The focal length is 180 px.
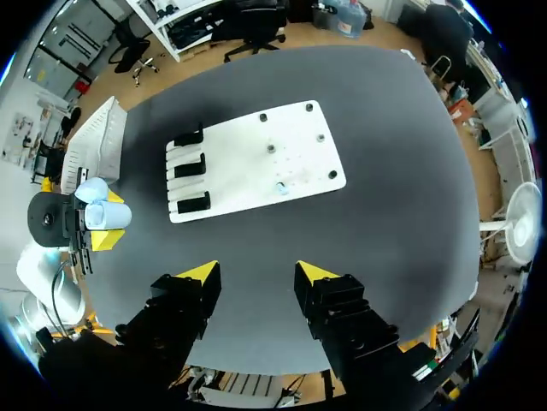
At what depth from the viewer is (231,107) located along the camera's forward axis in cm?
30.7

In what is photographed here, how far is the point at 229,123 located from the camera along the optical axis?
29.5cm

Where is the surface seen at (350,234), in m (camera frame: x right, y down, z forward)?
(0.129, 0.051, 0.242)

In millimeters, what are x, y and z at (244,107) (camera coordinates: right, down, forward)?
(-34, -168, 301)

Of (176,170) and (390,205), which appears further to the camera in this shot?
(176,170)

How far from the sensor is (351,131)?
26.2 cm

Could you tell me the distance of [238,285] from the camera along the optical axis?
0.857 ft

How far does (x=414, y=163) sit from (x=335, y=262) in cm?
22.6

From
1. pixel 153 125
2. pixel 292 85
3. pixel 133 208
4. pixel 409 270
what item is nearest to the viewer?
pixel 409 270

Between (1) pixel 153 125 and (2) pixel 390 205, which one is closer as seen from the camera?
(2) pixel 390 205

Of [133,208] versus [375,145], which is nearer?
[375,145]

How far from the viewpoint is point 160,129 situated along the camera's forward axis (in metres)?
0.34

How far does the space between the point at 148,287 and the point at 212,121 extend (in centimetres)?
36.3

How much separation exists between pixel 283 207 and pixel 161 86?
1904 mm

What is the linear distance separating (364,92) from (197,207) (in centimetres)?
36.8

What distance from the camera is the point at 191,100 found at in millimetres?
330

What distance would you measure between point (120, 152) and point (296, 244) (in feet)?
1.54

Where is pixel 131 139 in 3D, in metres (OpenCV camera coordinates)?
(-0.336, -0.151, 0.353)

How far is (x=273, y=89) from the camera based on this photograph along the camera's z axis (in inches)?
11.68

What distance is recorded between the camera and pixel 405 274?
0.21 metres

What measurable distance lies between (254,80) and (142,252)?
42.0cm

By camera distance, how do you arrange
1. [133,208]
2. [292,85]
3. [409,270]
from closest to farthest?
[409,270]
[292,85]
[133,208]

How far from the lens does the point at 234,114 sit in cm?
30.3
